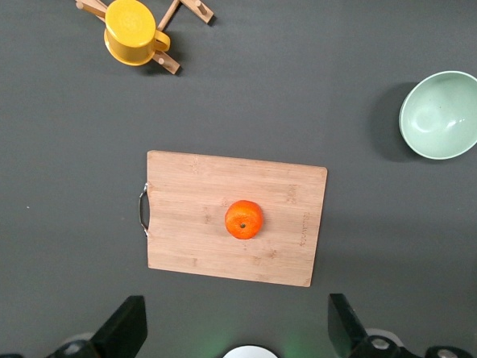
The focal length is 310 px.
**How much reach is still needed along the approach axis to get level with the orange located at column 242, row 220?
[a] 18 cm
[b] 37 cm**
b

